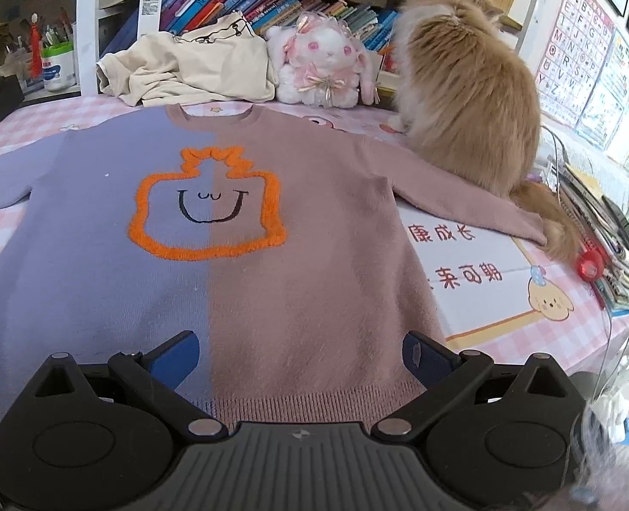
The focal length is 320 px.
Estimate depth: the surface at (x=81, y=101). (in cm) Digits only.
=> 42.7
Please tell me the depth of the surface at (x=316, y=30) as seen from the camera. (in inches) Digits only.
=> 17.6
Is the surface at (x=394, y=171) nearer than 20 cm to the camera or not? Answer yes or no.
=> no
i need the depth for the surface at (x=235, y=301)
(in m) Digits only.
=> 0.218
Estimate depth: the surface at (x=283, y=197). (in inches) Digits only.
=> 12.4
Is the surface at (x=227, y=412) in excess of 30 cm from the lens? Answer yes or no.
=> no
